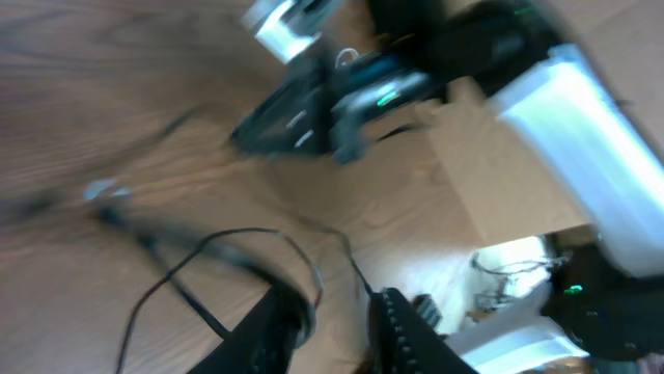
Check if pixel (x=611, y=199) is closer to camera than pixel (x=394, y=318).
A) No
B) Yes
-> A)
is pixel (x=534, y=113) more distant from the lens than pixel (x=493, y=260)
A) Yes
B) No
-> B)
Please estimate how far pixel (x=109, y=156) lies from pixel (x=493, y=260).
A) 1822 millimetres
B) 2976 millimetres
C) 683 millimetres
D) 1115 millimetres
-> B)
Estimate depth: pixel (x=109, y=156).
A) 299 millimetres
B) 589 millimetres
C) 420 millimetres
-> C)
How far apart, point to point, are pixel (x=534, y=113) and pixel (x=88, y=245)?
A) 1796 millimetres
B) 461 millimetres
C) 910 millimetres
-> B)
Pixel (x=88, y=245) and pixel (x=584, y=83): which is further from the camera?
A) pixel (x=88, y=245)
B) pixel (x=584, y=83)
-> A)
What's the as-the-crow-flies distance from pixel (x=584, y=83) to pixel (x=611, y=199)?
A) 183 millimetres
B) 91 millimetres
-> B)
